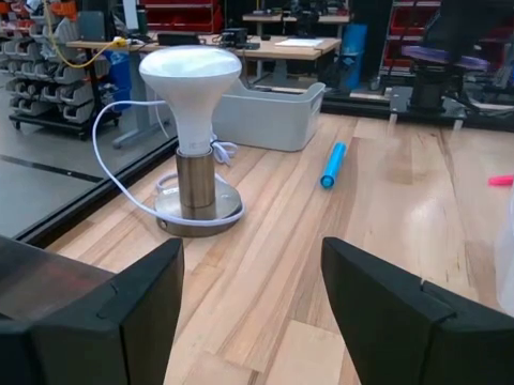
Along the tool axis, the lamp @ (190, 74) sits beyond the tool tip by 212 millimetres.
In the end effector frame, the vertical misalignment between the approach axis and the lamp is 52 millimetres up.
For the fingers to line up with the lamp, the hand should shift 40 millimetres left.
